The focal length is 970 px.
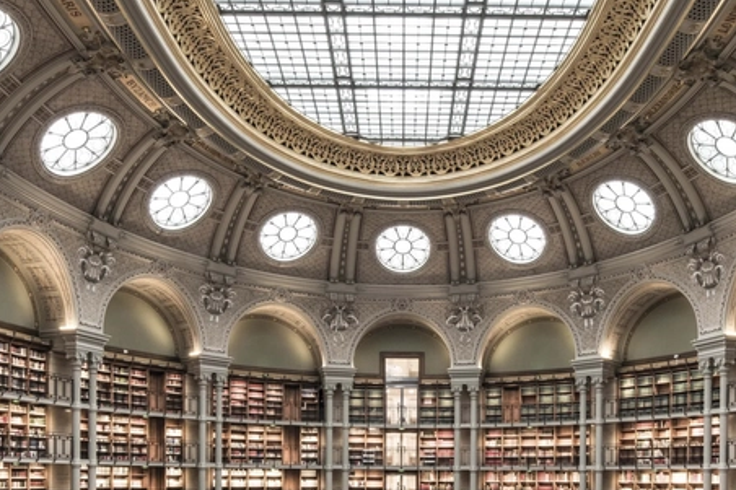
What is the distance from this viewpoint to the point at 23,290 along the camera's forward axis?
24662mm

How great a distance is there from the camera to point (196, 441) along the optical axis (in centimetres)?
2885

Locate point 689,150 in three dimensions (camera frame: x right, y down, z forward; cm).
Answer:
(785, -230, 2367)

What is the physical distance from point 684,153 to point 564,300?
7531 millimetres

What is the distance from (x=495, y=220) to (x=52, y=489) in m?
14.9

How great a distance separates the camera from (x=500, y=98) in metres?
25.4

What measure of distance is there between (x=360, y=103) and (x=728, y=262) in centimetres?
1037

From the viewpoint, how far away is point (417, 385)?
32701 mm

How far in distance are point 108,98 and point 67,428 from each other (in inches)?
342

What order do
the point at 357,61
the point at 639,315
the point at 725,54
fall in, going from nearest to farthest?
the point at 725,54, the point at 357,61, the point at 639,315

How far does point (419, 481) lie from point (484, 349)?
16.2 feet

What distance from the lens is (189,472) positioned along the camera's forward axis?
2864 centimetres

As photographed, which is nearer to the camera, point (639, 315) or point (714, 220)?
point (714, 220)

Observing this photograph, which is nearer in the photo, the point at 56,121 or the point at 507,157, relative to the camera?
the point at 56,121

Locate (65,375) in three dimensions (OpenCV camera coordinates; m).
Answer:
(-7.83, 3.38, 25.18)

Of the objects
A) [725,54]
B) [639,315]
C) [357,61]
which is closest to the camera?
[725,54]

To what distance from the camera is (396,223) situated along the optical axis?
30.6 m

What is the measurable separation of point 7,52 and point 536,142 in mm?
13010

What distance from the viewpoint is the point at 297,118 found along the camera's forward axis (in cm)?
2568

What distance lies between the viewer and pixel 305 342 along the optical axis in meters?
32.8

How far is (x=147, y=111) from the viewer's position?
75.5 feet

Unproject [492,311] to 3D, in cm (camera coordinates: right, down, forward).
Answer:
(405, 217, 3141)
